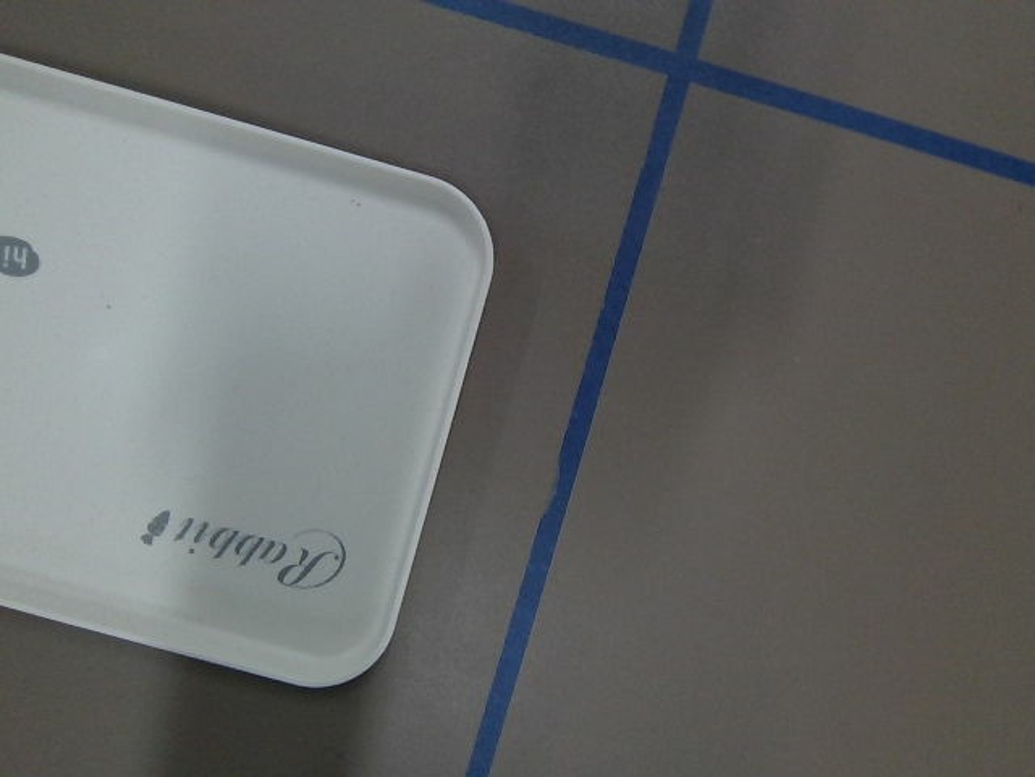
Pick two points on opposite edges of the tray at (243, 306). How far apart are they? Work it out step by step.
Physical size ≈ 23.0 cm
Edges: (115, 634), (257, 128)
Apparent size = sqrt((257 - 115)^2 + (634 - 128)^2) = 526 px
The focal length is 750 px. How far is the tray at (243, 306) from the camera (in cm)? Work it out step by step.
Depth = focal length * physical size / apparent size = 750 * 23.0 / 526 = 32.8 cm
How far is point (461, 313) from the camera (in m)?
0.33
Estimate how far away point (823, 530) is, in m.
0.34
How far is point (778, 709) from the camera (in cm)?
34.1
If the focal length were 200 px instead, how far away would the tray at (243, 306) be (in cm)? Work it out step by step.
Depth = focal length * physical size / apparent size = 200 * 23.0 / 526 = 8.7 cm
